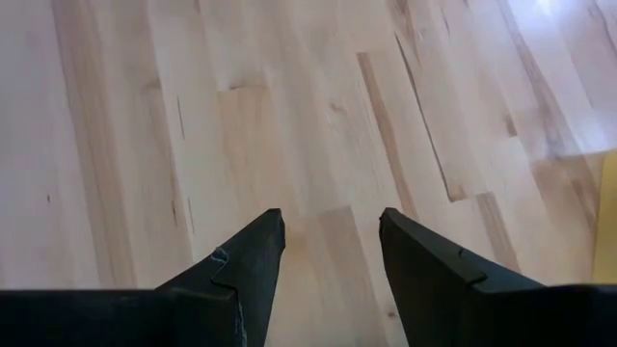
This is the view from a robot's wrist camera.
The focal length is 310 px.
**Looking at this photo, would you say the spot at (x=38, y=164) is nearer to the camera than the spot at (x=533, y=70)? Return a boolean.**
True

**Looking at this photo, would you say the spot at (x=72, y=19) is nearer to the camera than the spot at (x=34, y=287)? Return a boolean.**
False

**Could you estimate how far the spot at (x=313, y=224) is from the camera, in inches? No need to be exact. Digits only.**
10

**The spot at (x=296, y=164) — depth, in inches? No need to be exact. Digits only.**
11

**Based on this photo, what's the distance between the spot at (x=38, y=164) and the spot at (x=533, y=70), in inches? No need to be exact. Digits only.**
18

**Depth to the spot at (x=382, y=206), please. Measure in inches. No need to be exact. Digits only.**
11

